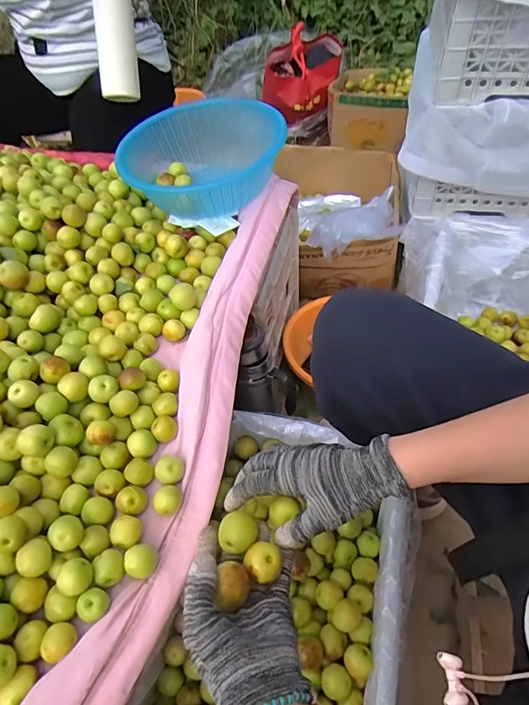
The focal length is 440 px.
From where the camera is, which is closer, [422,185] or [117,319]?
[117,319]

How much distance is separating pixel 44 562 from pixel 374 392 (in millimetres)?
361

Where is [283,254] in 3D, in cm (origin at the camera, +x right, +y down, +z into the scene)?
(3.8, -19.2, 87.2)

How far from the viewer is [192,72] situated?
2050mm

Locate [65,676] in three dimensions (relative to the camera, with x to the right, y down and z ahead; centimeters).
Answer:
(-16.9, 27.5, 37.8)

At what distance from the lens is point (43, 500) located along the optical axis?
47.6cm

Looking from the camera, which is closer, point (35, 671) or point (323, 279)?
point (35, 671)

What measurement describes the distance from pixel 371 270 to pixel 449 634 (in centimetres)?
74.1

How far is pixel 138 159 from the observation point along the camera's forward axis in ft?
2.756

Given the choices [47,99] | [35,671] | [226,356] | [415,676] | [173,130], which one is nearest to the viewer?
[35,671]

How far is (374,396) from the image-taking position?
1.514 feet

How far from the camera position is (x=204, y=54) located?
6.540 ft

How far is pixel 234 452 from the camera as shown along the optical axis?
705 mm

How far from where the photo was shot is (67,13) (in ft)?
3.408

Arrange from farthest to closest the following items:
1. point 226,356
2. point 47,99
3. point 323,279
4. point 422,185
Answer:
point 47,99 → point 323,279 → point 422,185 → point 226,356

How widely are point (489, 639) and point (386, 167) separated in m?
1.121

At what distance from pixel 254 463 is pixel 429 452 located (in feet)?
0.522

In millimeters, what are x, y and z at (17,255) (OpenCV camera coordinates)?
(-365, -144, 658)

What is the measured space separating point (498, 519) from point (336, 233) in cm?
67.0

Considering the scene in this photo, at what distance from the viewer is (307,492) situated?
38.2 centimetres

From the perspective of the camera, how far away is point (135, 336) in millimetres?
621

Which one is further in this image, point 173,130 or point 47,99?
point 47,99

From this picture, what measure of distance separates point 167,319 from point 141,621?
1.231 feet
